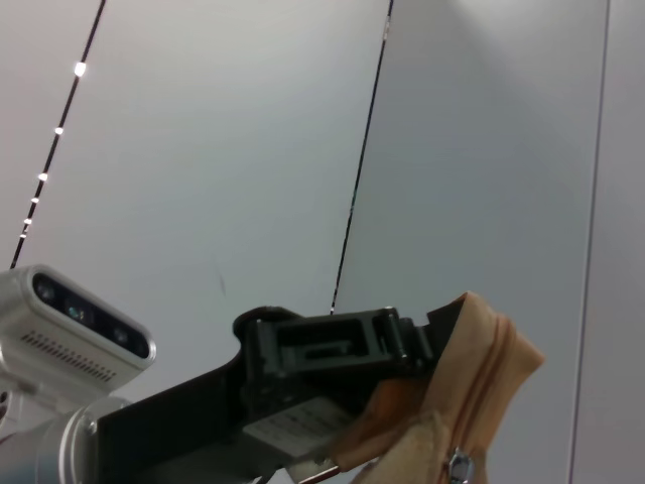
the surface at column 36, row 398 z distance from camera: 241 millimeters
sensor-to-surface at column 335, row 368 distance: 177 millimeters
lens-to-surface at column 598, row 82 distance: 597 millimeters
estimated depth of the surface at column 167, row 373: 755 millimeters
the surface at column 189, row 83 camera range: 824 millimeters
